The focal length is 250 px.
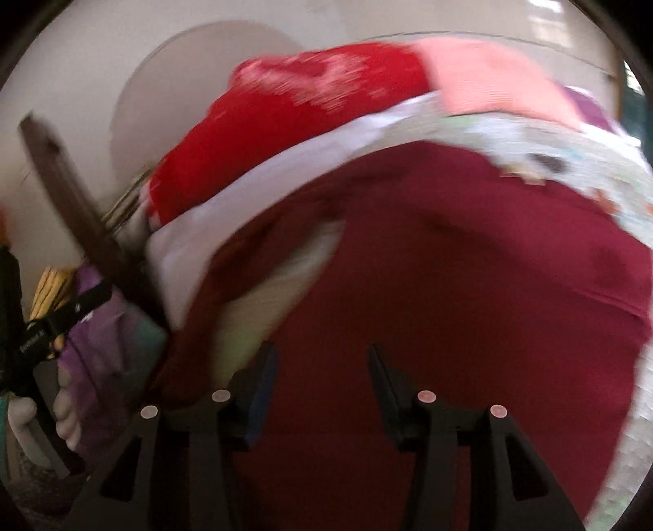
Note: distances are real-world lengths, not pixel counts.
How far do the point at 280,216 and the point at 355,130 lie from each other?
313 mm

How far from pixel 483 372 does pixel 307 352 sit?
13.5 cm

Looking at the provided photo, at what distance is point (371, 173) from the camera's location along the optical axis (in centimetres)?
27.5

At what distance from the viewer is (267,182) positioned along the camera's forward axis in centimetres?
41.0

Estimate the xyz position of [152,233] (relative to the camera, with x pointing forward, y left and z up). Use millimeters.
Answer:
(467, 382, 108)

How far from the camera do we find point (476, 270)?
0.183 meters

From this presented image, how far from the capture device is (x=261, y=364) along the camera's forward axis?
3.78 inches

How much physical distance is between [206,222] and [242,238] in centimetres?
17.5

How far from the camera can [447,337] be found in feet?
0.528

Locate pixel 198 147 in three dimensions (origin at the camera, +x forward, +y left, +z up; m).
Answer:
(0.388, 0.235, 0.255)

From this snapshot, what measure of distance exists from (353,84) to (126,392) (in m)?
0.703

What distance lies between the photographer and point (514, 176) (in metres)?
0.238

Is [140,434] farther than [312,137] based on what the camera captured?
No

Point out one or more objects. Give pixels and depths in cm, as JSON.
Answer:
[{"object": "dark red sweater", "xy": [469, 266], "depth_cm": 18.8}]

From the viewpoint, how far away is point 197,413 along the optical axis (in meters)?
0.064

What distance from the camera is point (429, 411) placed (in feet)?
0.218

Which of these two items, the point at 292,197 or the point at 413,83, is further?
the point at 413,83

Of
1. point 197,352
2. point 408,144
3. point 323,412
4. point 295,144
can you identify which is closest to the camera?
point 323,412
